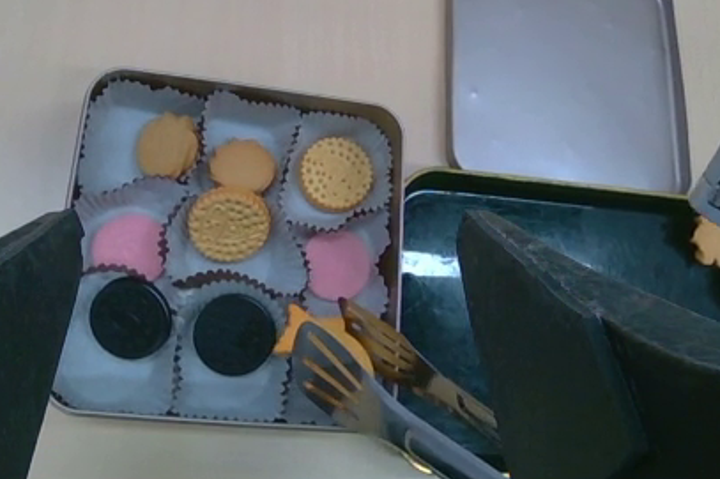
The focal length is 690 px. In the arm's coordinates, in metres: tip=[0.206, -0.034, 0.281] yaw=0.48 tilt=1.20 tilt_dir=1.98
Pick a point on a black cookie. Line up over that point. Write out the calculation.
Black cookie: at (234, 331)
Going straight down, the gripper lands at: (202, 310)
Offset right in the image ≈ 0.018 m
Offset up in the image ≈ -0.011 m
Image right, in the arm's axes = (cos(yaw), sin(yaw)) = (cos(0.48), sin(0.48)) = (0.887, 0.462)
Image up, in the arm's axes = (-sin(yaw), cos(yaw)) = (-0.462, 0.887)
Move = offset right * image right + offset up * image up = 0.018 * (0.887, 0.462) + (-0.011) * (-0.462, 0.887) = (0.021, -0.001) m
Target = tip + move = (0.206, -0.034) + (0.021, -0.001) = (0.227, -0.035) m
Distance to move = sqrt(0.021^2 + (-0.001)^2) = 0.021 m
Lined up before moving (within 0.02 m)? 0.021 >= 0.02, so no
